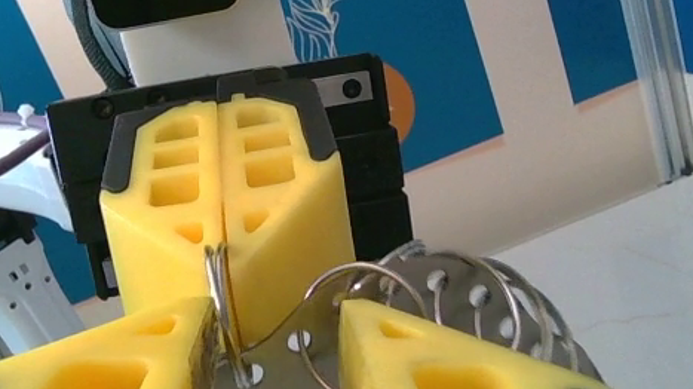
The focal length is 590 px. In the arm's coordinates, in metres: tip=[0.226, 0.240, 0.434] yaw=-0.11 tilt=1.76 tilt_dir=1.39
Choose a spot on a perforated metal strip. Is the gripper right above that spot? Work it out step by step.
Perforated metal strip: pixel (288, 383)
Where the gripper would land: (291, 354)
Error right in the picture: about -0.002 m
Error up in the picture: about -0.002 m
Picture right, in the arm's axes = (cos(yaw), sin(yaw)) = (cos(-0.11), sin(-0.11)) = (0.994, -0.110)
Picture up, in the arm's axes = (-sin(yaw), cos(yaw)) = (0.110, 0.994)
Move = error right * picture right + error up * picture up = -0.002 * (0.994, -0.110) + (-0.002) * (0.110, 0.994) = (-0.002, -0.002) m
Goal = tip + move = (0.226, 0.240) + (-0.002, -0.002) = (0.224, 0.238) m
Length of the move = sqrt((-0.002)^2 + (-0.002)^2) = 0.003 m
Lined up (within 0.02 m)? 0.003 < 0.02, so yes
